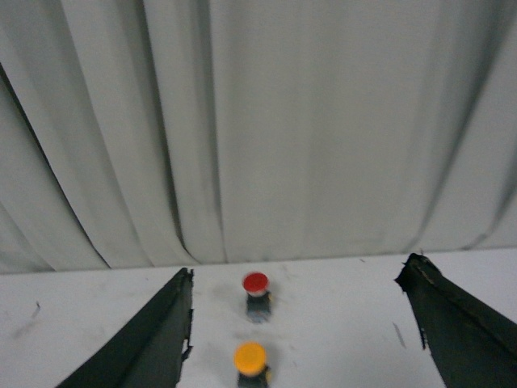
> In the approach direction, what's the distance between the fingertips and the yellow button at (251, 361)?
~148mm.
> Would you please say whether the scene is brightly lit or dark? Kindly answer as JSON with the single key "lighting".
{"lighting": "brightly lit"}
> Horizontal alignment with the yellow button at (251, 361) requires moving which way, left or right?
Left.
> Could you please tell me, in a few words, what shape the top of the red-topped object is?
Round, like a disc
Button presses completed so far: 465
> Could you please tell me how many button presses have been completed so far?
So far, 465 button presses have been completed.
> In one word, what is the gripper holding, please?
Nothing
